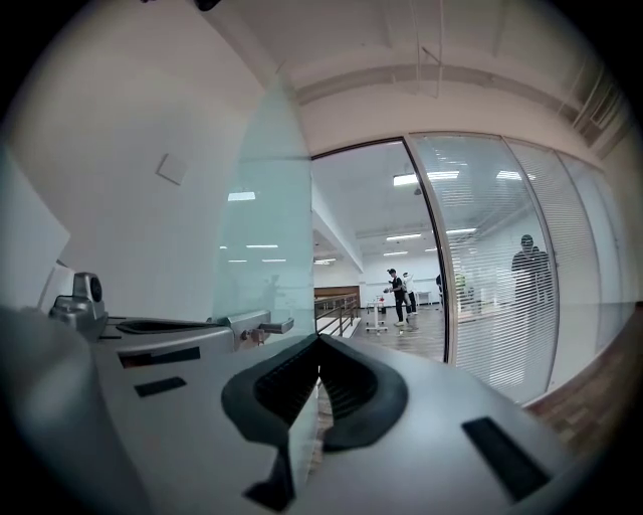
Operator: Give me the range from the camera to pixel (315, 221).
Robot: 2194 millimetres
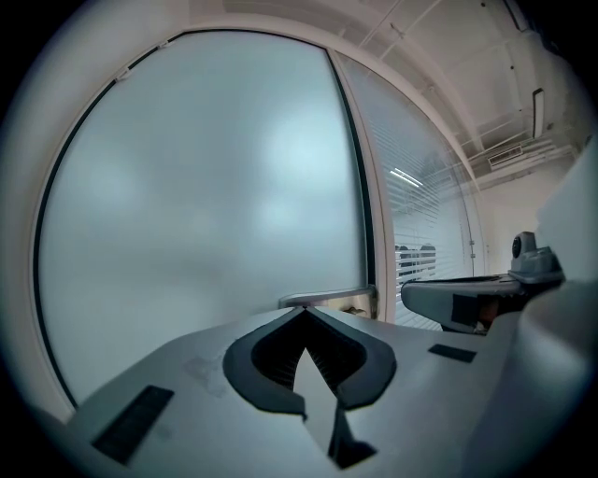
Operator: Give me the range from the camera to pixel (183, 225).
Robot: 180 millimetres
